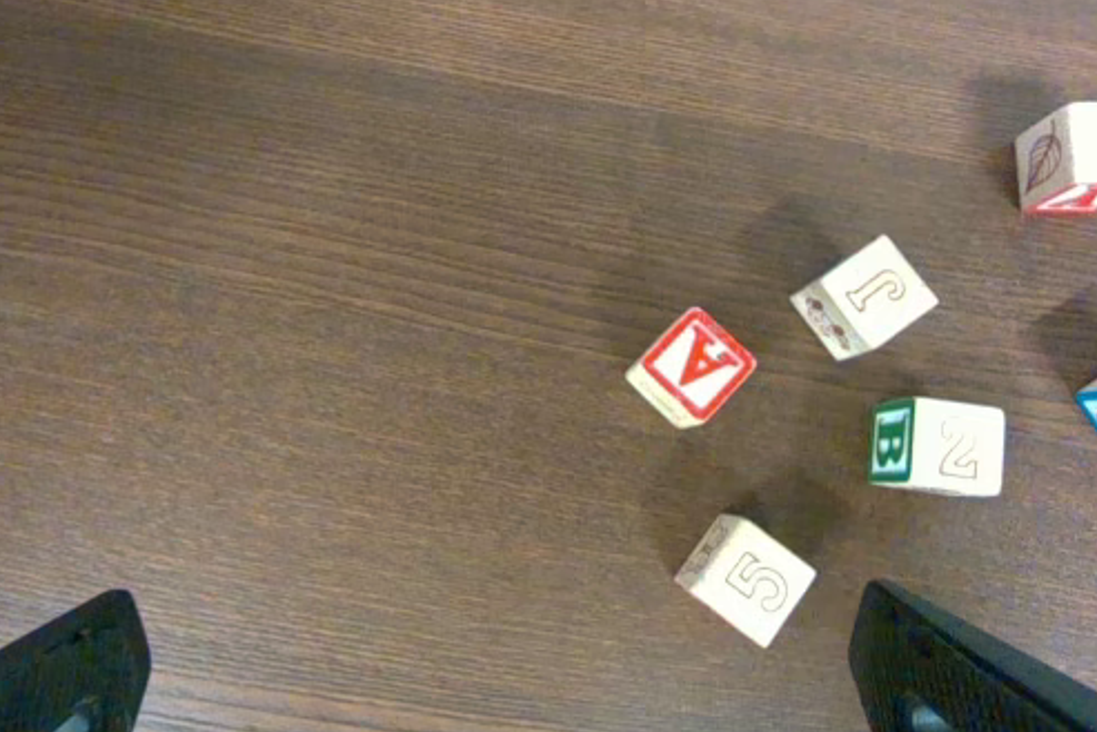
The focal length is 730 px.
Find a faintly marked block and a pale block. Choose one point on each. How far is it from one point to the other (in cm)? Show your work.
Faintly marked block: pixel (742, 572), depth ≈ 23.5 cm
Pale block: pixel (940, 437), depth ≈ 24.2 cm
Offset in the image plane ≈ 8.2 cm
Depth offset = 24.2 − 23.5 = 0.7 cm
Straight-line distance = √(offset in the image plane² + depth offset²) = √(8.2² + 0.7²) = 8.2 cm
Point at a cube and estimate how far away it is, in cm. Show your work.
Location: (1089, 150)
Edges: (1083, 102), (1092, 213)
Apparent size = √((1092 − 1083)² + (213 − 102)²) = 111 px
Real size ≈ 4.3 cm
Distance from the camera = focal length × real size ÷ apparent size = 730 × 4.3 ÷ 111 = 28.3 cm
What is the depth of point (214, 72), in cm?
29.7
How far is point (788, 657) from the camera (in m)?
0.26
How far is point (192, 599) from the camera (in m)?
0.26
